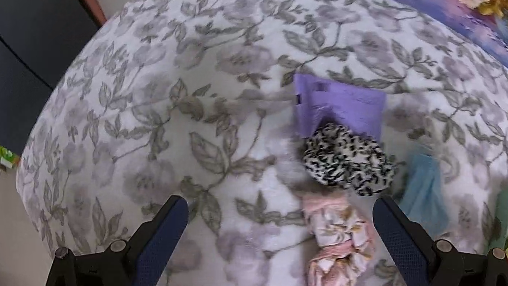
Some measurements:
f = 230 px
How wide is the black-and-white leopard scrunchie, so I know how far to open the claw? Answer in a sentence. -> To grasp the black-and-white leopard scrunchie, the gripper must open about 50mm.
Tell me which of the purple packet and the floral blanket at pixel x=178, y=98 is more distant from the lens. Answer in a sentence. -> For the purple packet versus the floral blanket at pixel x=178, y=98, the deeper object is the floral blanket.
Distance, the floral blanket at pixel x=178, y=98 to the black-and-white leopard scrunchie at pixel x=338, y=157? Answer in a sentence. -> The floral blanket at pixel x=178, y=98 and the black-and-white leopard scrunchie at pixel x=338, y=157 are 192mm apart.
